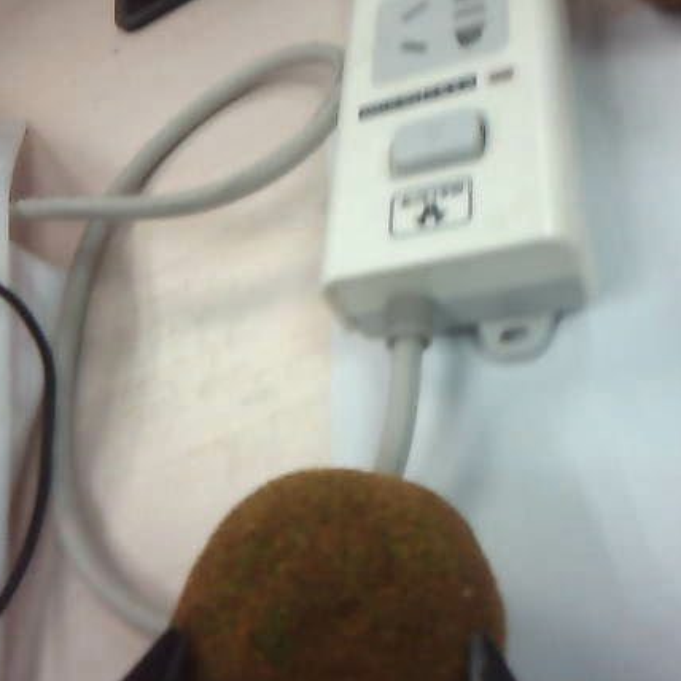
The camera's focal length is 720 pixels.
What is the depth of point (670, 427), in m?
0.148
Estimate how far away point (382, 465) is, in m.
0.150
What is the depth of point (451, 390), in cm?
17.1
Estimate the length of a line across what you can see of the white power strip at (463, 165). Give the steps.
Real size ≈ 5.5 cm
Edge pixels: (334, 165), (572, 165)
Size in pixels = 572 − 334 = 238 px
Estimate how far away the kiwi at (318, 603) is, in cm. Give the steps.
Real size ≈ 4.2 cm
Edge pixels: (179, 603), (500, 603)
Size in pixels = 500 − 179 = 321 px
Depth = focal length × real size ÷ size in pixels = 720 × 4.2 ÷ 321 = 9.4 cm
